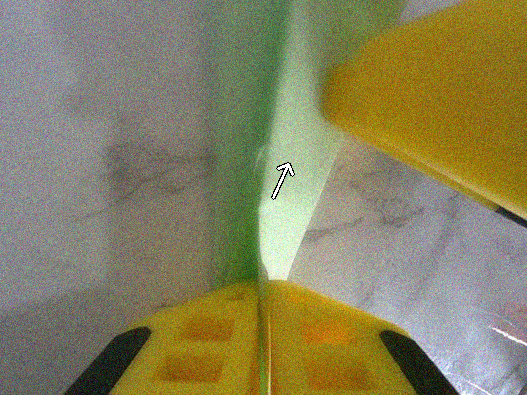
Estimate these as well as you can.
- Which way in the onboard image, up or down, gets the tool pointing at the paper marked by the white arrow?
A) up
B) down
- A)
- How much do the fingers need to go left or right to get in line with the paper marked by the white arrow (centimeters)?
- right 0.6 cm
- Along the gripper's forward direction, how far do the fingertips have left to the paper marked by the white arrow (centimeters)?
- 1.5 cm
